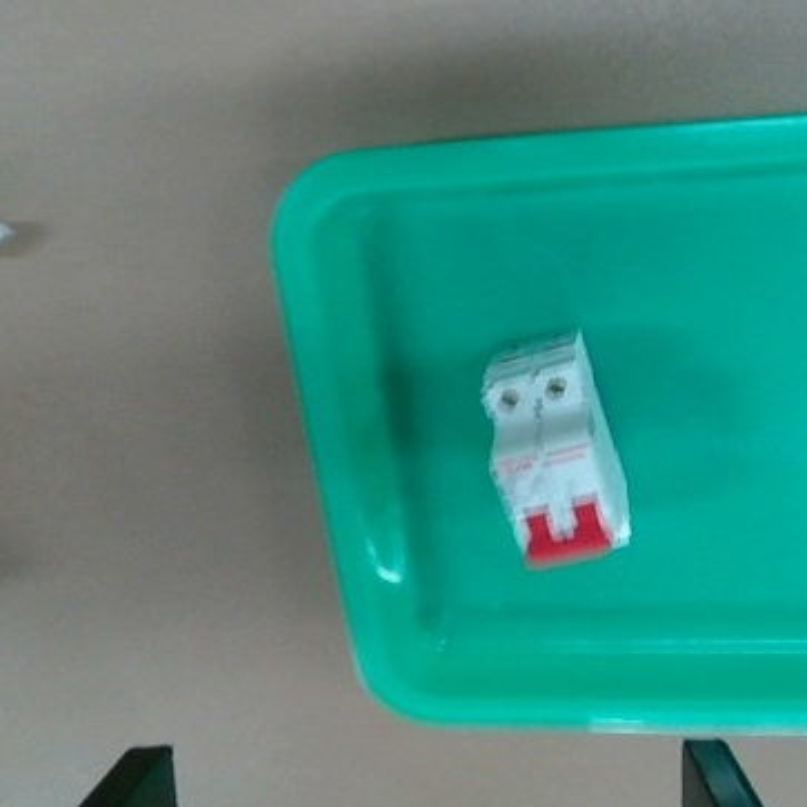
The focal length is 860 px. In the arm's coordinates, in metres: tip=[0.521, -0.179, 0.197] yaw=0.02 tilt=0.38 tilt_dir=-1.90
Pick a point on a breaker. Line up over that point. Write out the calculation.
Breaker: at (552, 452)
Going straight down, the gripper lands at: (511, 397)
Error right in the picture ≈ 0.017 m
Error up in the picture ≈ -0.010 m
Picture right, in the arm's axes = (cos(yaw), sin(yaw)) = (cos(0.02), sin(0.02)) = (1.000, 0.020)
Picture up, in the arm's axes = (-sin(yaw), cos(yaw)) = (-0.020, 1.000)
Move = error right × picture right + error up × picture up = 0.017 × (1.000, 0.020) + (-0.010) × (-0.020, 1.000) = (0.017, -0.010) m
New position = tip + move = (0.521, -0.179) + (0.017, -0.010) = (0.538, -0.189) m
Length of the move = √(0.017² + (-0.010)²) = 0.01972 m
Lined up before moving (within 0.02 m)? 0.01972 < 0.02, so yes
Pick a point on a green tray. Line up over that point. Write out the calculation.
Green tray: at (314, 354)
Going straight down, the gripper lands at: (511, 397)
Error right in the picture ≈ -0.077 m
Error up in the picture ≈ 0.009 m
Picture right, in the arm's axes = (cos(yaw), sin(yaw)) = (cos(0.02), sin(0.02)) = (1.000, 0.020)
Picture up, in the arm's axes = (-sin(yaw), cos(yaw)) = (-0.020, 1.000)
Move = error right × picture right + error up × picture up = -0.077 × (1.000, 0.020) + 0.009 × (-0.020, 1.000) = (-0.077, 0.007) m
New position = tip + move = (0.521, -0.179) + (-0.077, 0.007) = (0.444, -0.172) m
Length of the move = √((-0.077)² + 0.007²) = 0.077 m
Lined up before moving (within 0.02 m)? 0.077 ≥ 0.02, so no
